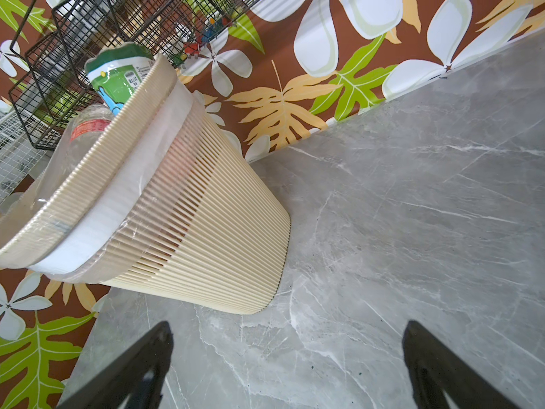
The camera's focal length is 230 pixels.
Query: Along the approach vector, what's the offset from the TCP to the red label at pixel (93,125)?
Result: Something like 17.3 cm.
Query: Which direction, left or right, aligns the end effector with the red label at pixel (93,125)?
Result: Hmm, left.
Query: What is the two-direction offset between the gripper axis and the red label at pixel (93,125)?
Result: You'd move 19.3 cm left and 5.1 cm up.
